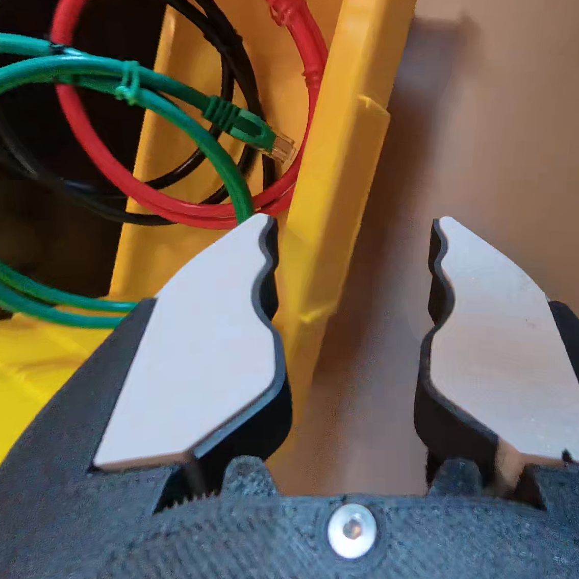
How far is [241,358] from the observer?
0.08 metres

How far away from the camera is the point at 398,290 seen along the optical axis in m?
0.18

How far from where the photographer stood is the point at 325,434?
207 mm

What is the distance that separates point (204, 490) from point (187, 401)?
14 millimetres

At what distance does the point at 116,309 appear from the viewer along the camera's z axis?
0.656ft

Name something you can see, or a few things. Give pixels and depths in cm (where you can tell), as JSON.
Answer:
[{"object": "black divider", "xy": [47, 242], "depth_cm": 22.7}, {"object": "green cord", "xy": [24, 78]}]

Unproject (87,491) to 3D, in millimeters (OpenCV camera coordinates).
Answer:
(-27, 27, 66)

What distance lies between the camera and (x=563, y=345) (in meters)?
0.07

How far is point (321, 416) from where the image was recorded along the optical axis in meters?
0.21

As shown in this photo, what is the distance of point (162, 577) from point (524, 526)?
42 mm

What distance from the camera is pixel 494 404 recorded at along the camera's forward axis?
67 mm

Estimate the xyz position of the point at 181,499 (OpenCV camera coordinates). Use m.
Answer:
(-0.015, 0.031, 0.068)

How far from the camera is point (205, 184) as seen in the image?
0.733ft
